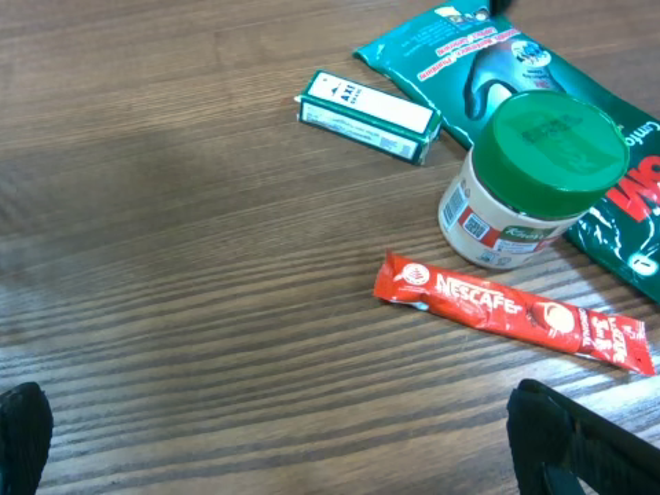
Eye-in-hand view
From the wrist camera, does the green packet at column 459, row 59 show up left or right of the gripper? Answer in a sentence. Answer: Compared with the jaws, the green packet at column 459, row 59 is off to the right.
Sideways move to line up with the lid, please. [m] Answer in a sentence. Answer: The lateral offset of the lid from the gripper fingertips is 0.128 meters right.
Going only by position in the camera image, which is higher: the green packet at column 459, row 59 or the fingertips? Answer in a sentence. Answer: The green packet at column 459, row 59 is higher in the camera image.
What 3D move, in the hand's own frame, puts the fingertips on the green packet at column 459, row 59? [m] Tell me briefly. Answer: It's 0.136 meters right, 0.053 meters up and 0.300 meters forward.
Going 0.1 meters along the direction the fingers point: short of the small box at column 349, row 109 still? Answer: Yes.
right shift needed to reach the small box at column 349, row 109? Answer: Yes.
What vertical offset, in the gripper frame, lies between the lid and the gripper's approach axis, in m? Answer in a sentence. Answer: Measured in the wrist cam image, the lid's vertical distance from the end effector's aim line is 0.021 meters up.
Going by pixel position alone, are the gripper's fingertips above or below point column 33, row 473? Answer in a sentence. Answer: In the image, the gripper's fingertips are above point column 33, row 473.
